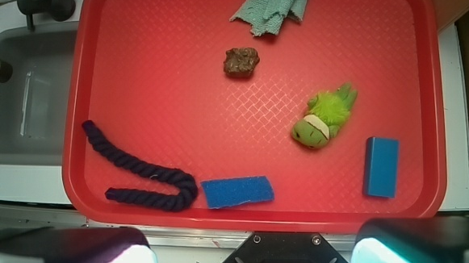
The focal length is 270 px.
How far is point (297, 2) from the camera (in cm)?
29.8
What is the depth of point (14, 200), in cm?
29.4
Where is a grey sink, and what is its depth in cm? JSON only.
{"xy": [36, 104], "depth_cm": 30.5}
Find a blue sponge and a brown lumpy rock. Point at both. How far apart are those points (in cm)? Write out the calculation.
Blue sponge: at (236, 190), depth: about 27.4 cm
Brown lumpy rock: at (241, 60), depth: about 28.6 cm
Offset across the image: about 13.8 cm
Depth offset = 28.6 - 27.4 = 1.2 cm
Distance = sqrt(offset across the image^2 + depth offset^2) = sqrt(13.8^2 + 1.2^2) = 13.9 cm
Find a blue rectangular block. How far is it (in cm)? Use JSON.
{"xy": [381, 165], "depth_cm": 27.7}
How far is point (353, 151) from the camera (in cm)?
28.9
